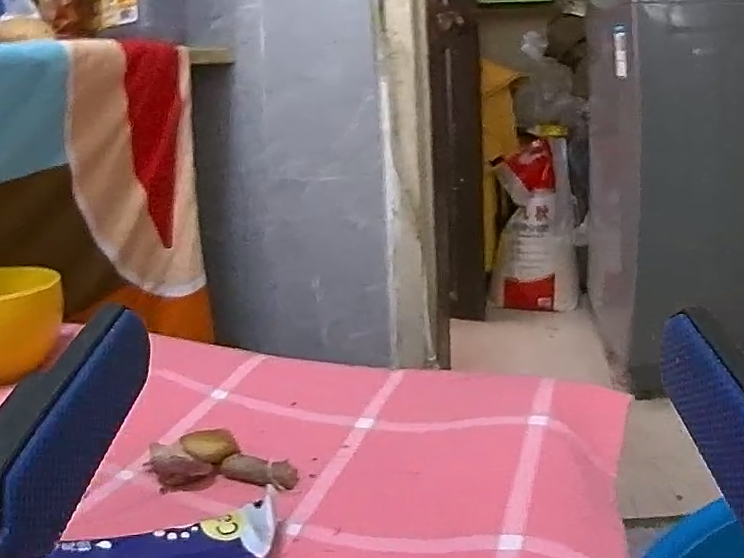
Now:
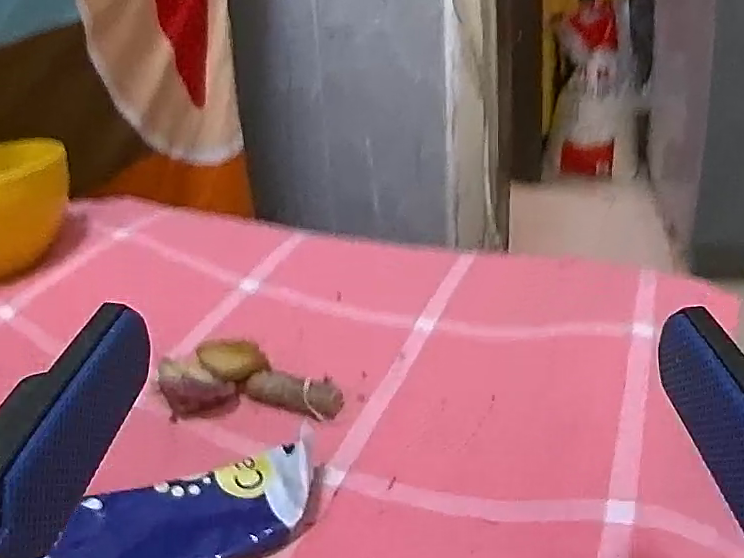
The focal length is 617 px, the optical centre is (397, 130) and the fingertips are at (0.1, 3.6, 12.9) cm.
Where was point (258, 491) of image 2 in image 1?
[234, 536]
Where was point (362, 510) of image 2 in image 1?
[315, 550]
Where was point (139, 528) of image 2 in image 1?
out of view
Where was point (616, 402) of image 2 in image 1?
[512, 470]
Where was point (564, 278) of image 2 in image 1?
[476, 385]
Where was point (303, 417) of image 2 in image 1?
[268, 486]
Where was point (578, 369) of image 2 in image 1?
[485, 449]
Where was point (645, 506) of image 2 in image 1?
[530, 538]
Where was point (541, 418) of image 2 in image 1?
[453, 484]
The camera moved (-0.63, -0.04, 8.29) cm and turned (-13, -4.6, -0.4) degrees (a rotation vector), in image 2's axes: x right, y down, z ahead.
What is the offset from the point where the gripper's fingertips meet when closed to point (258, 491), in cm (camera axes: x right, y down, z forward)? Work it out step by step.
Same point in image 1: (234, 536)
Lens distortion: too large to triangulate
Estimated depth ≈ 18.5 cm
Right of the camera ≈ -4.9 cm
Down from the camera ≈ 12.6 cm
From the fingertips = (right, down, depth) - fingertips = (-4.9, 12.6, 18.5) - (0.1, 3.6, 12.9) = (-5.0, 9.0, 5.6) cm
Between the fingers? no
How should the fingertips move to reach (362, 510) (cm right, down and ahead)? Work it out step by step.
Same point in image 1: (315, 550)
Lens distortion: too large to triangulate
Estimated depth ≈ 18.5 cm
Right of the camera ≈ -1.2 cm
Down from the camera ≈ 13.2 cm
From the fingertips = (right, down, depth) - fingertips = (-1.2, 13.2, 18.5) - (0.1, 3.6, 12.9) = (-1.3, 9.6, 5.6) cm
Between the fingers? no
